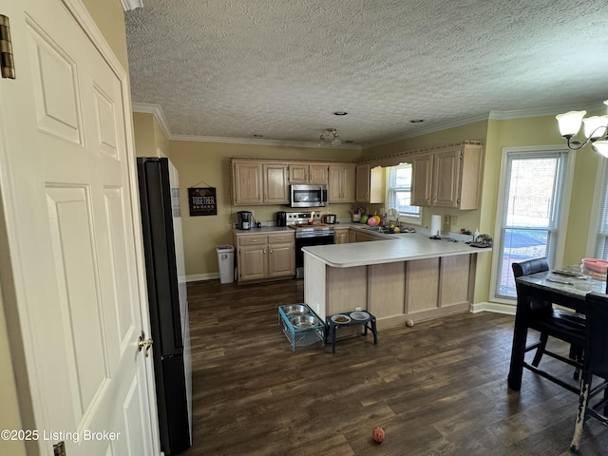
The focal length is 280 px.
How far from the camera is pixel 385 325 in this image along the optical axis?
3.26 metres

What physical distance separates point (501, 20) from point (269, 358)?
3024 mm

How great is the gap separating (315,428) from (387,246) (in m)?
2.14

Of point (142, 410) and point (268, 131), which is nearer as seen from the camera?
point (142, 410)

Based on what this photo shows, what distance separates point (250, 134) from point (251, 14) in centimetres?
321

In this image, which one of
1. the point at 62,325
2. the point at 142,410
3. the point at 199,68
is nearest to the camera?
the point at 62,325

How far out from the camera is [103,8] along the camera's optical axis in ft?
3.47

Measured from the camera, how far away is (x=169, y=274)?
1.56 meters

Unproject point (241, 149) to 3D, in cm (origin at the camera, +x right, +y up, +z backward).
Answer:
(-114, 143, -506)

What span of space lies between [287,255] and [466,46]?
150 inches

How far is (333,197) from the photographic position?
5.57 m

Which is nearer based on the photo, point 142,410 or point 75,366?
point 75,366

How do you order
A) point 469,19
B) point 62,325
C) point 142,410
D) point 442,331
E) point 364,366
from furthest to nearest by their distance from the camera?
1. point 442,331
2. point 364,366
3. point 469,19
4. point 142,410
5. point 62,325

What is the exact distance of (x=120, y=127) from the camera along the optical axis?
122 centimetres

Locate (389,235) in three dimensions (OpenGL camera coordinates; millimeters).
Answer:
(1353, -112, -4359)

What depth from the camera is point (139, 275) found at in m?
1.33

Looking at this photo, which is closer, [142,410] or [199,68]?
[142,410]

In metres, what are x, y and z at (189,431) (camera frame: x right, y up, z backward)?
(-0.72, -1.28, -1.73)

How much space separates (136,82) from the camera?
91.8 inches

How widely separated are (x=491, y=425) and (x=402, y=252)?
165 centimetres

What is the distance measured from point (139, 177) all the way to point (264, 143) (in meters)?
3.95

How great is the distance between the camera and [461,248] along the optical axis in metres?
3.36

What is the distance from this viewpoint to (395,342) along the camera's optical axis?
9.70 feet
